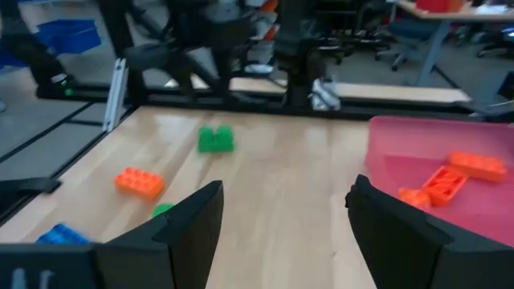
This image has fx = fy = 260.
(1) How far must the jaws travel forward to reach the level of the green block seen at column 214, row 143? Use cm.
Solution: 30.7cm
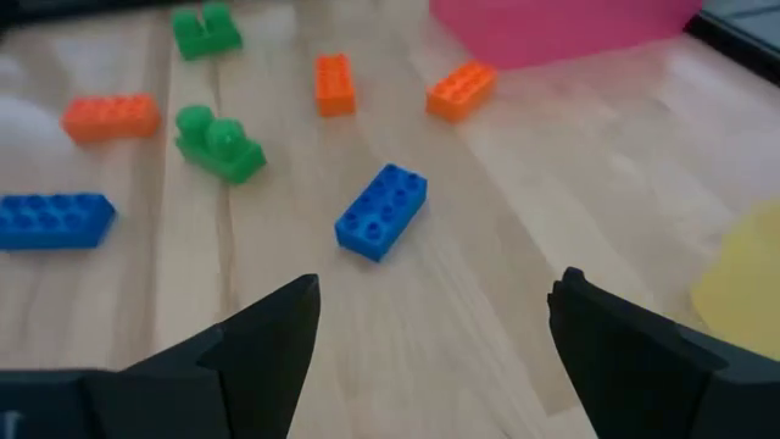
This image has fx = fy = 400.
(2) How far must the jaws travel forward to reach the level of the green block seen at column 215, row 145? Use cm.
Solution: 17.2cm
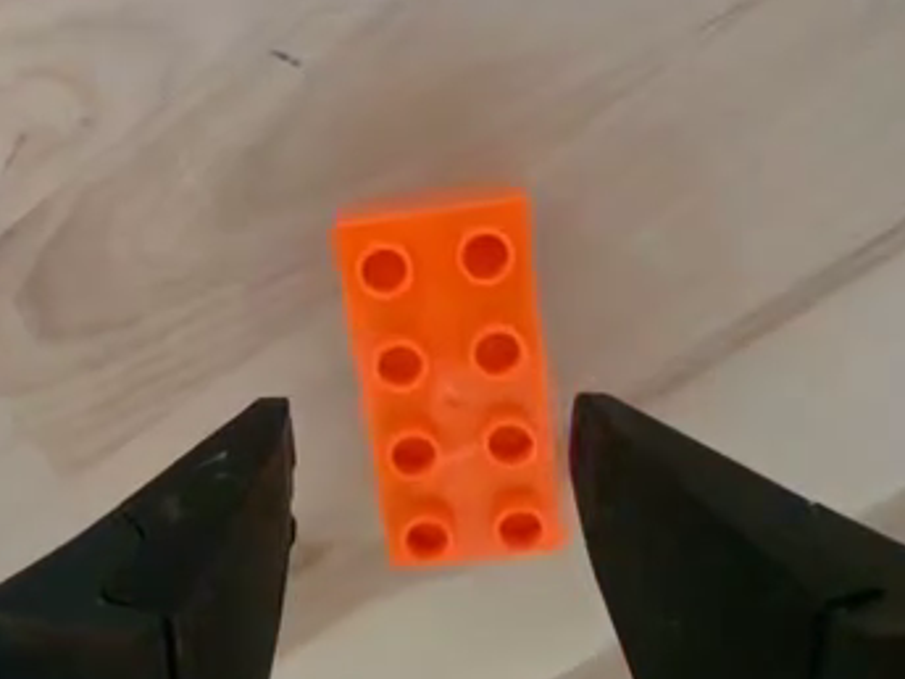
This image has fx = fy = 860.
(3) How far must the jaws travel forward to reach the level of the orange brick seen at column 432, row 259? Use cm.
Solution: 1.4cm
